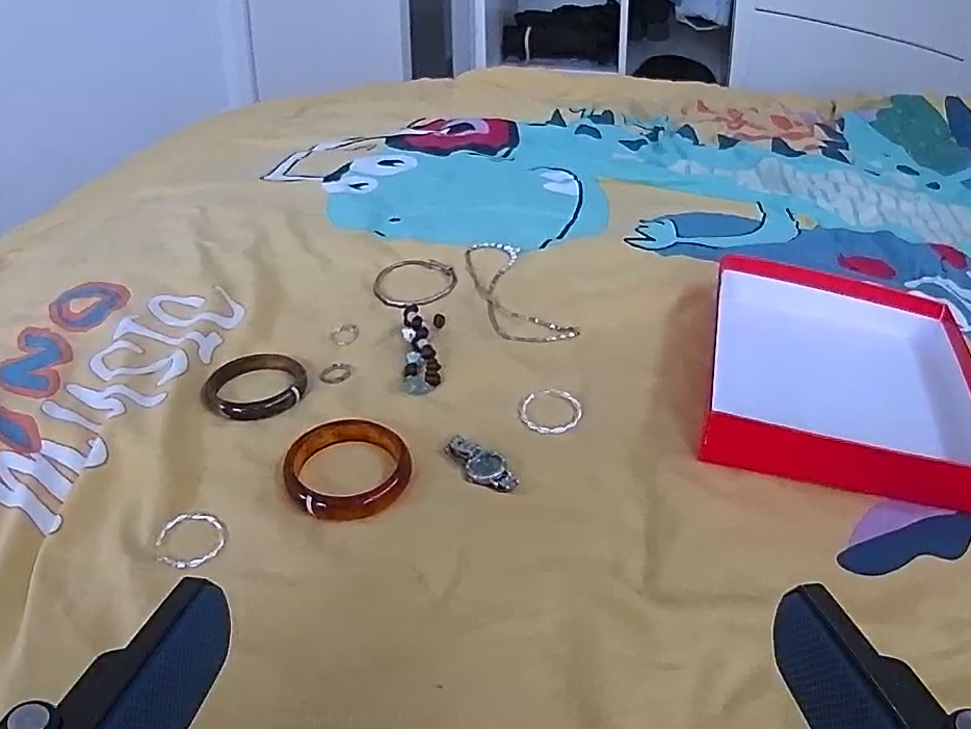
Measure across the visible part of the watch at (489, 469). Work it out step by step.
True size ≈ 4.7 cm
Opposite edges: (446, 450), (516, 482)
Size in the image = √((516 - 446)² + (482 - 450)²) = 77 px
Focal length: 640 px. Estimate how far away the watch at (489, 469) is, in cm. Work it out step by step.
Depth = focal length × true size / size in the image = 640 × 4.7 / 77 = 39.1 cm
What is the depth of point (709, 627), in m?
0.277
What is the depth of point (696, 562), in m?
0.309
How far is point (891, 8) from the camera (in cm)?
121.8
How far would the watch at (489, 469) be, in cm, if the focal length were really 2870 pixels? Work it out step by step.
Depth = focal length × true size / size in the image = 2870 × 4.7 / 77 = 175.2 cm
